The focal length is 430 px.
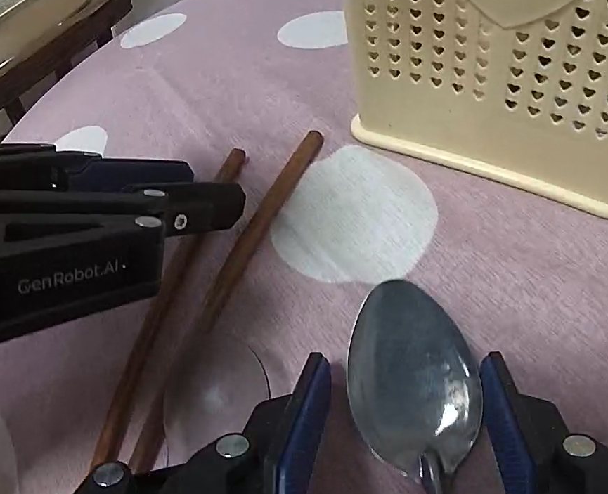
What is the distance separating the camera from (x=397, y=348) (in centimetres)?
11.5

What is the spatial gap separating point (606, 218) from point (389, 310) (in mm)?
103

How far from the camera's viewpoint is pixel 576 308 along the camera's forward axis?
0.123 metres

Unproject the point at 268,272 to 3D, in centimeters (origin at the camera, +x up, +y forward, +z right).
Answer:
(-0.9, 15.8, -1.3)

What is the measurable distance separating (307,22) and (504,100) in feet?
0.695

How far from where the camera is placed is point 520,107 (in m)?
0.137

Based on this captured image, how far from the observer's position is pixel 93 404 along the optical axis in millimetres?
137

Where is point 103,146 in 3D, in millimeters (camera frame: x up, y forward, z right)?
(59, 239, -124)

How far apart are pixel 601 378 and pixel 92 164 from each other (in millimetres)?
193

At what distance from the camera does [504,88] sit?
135 millimetres

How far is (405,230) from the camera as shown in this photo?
157 mm

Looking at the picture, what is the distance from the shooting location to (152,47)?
0.328 metres

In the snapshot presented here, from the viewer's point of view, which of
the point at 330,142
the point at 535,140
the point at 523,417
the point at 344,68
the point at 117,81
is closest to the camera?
the point at 523,417

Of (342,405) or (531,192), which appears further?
(531,192)

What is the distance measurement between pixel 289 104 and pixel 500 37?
127 mm

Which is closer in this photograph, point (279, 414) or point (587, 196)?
point (279, 414)

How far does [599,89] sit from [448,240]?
0.077m

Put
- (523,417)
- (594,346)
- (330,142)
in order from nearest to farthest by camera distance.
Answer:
(523,417) → (594,346) → (330,142)

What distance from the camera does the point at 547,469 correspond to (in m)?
0.065

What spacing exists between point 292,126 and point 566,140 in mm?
129

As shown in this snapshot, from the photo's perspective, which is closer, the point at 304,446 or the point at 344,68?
the point at 304,446

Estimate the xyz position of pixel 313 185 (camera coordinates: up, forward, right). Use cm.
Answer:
(2.6, 18.1, 0.4)

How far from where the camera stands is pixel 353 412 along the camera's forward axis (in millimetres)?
113
